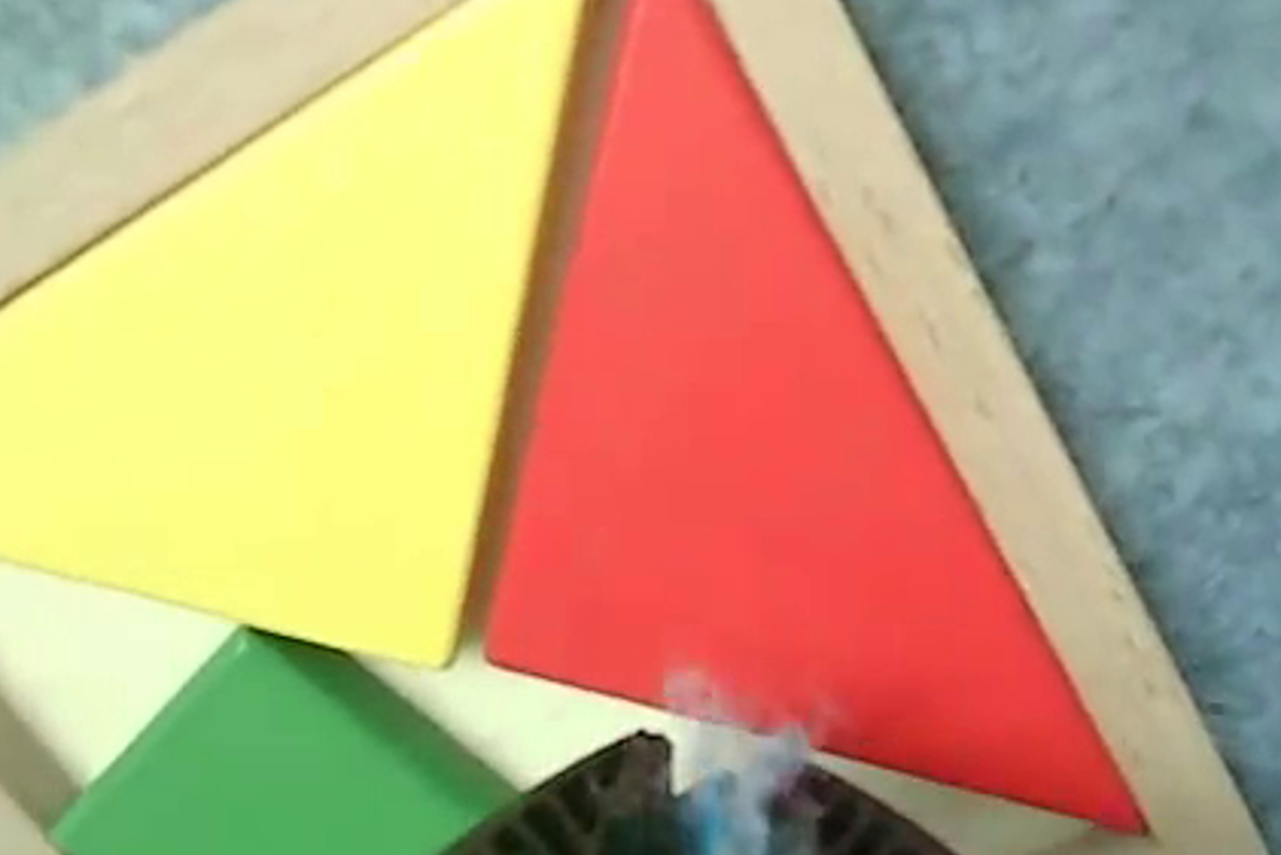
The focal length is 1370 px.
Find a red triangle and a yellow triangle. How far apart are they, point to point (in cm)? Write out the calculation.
Red triangle: at (743, 512), depth ≈ 12.7 cm
Yellow triangle: at (229, 418), depth ≈ 12.6 cm
Difference in the image plane ≈ 4.8 cm
Depth difference = 12.7 - 12.6 = 0.1 cm
Straight-line distance = √(difference in the image plane² + depth difference²) = √(4.8² + 0.1²) = 4.8 cm
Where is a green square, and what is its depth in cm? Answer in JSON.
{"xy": [290, 786], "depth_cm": 14.0}
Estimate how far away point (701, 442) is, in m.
0.125
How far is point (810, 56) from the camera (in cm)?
11.3
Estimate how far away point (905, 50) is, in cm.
12.0
